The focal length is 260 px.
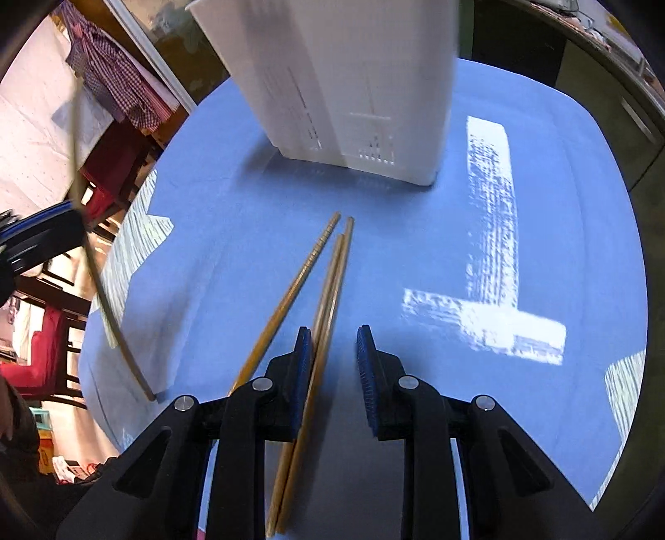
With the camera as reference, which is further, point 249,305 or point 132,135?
point 132,135

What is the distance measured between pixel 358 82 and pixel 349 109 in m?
0.023

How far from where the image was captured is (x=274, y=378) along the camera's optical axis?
0.278ft

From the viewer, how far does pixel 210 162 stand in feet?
0.778

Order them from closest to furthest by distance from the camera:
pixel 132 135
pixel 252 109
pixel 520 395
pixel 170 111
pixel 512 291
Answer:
pixel 520 395 < pixel 512 291 < pixel 252 109 < pixel 170 111 < pixel 132 135

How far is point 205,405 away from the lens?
0.227 ft

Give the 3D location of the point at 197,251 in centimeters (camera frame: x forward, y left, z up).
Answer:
(19.7, 11.3, 2.0)

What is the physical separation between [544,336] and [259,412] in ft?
0.537

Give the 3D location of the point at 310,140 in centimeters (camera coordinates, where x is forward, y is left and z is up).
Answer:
(16.8, 1.4, 9.7)

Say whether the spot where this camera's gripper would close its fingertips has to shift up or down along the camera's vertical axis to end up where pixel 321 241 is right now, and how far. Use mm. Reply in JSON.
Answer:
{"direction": "up", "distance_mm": 58}

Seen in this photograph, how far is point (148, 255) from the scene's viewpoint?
21.5cm

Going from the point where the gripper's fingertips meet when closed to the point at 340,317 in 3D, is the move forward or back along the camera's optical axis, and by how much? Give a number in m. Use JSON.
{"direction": "forward", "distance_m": 0.023}

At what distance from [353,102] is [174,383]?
0.230 metres

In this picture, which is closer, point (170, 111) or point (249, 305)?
point (249, 305)

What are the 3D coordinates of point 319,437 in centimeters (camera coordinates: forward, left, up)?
(13.0, 0.6, -9.7)

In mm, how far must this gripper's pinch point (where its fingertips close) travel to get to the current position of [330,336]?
19

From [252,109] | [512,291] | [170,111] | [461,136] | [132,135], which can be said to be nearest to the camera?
[512,291]

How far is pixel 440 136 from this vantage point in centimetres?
12.2

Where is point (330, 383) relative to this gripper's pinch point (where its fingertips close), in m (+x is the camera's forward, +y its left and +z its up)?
(0.011, 0.001, -0.027)

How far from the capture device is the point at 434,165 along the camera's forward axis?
0.145m

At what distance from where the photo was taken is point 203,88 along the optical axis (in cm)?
87.1

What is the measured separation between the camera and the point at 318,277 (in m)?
0.164

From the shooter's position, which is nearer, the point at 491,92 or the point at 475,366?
the point at 475,366

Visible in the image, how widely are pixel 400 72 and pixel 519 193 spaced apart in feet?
0.434

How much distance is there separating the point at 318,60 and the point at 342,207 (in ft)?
0.338

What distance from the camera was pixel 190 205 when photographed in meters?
0.221

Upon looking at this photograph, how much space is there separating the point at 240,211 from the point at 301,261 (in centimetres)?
7.6
